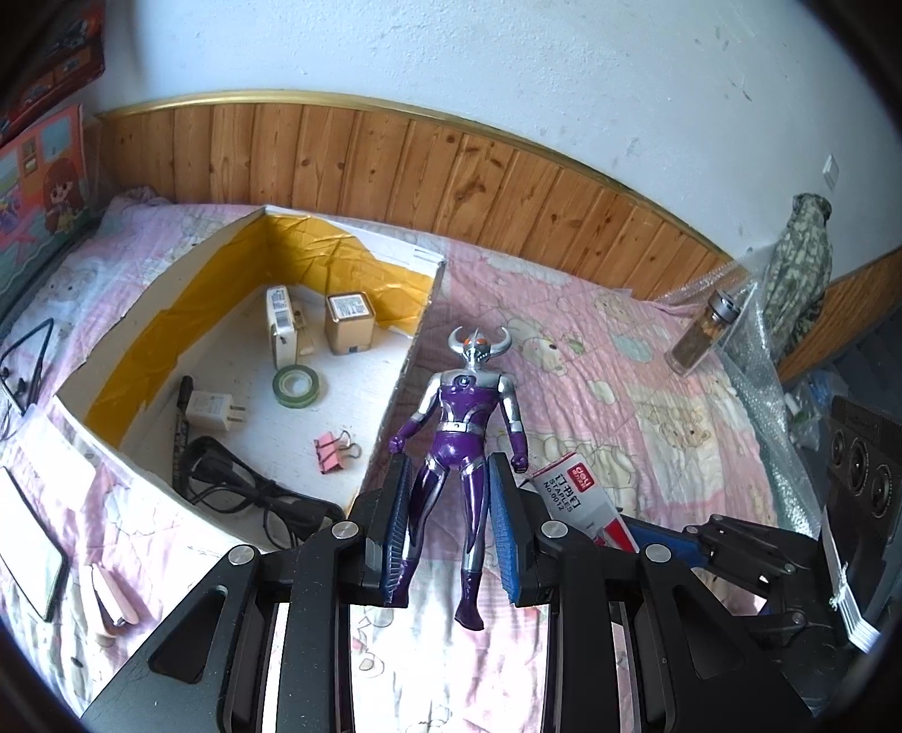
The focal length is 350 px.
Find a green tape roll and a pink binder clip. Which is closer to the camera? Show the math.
Green tape roll: pixel (297, 385), depth: about 32.7 cm
Pink binder clip: pixel (333, 451), depth: about 28.2 cm
Depths: 28.2 < 32.7
Answer: pink binder clip
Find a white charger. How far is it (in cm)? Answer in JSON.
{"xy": [215, 410], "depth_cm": 26.0}
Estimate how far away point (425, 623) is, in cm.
22.0
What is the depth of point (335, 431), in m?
0.313
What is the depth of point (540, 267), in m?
0.651
